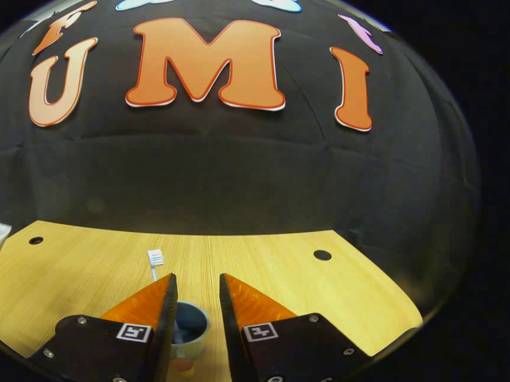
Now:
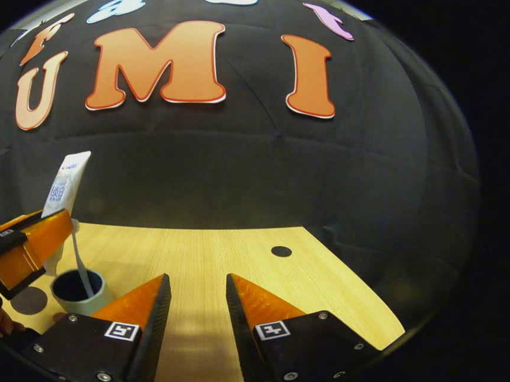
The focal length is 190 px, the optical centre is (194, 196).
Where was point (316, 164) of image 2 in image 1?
[351, 174]
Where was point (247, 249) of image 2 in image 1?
[293, 254]
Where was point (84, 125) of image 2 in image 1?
[121, 123]
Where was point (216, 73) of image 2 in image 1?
[276, 79]
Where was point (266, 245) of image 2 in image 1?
[307, 249]
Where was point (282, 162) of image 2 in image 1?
[325, 172]
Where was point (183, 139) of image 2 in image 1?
[239, 145]
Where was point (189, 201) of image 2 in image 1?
[237, 208]
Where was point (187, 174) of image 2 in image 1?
[239, 181]
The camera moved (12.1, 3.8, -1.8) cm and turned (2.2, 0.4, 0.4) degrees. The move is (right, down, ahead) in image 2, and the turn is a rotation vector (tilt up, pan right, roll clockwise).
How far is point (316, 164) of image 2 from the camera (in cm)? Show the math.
Same point in image 1: (351, 174)
Lens distortion: too large to triangulate
Depth ≈ 43.1 cm
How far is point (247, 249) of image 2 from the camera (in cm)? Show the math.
Same point in image 1: (293, 254)
Lens distortion: too large to triangulate
Depth ≈ 42.1 cm
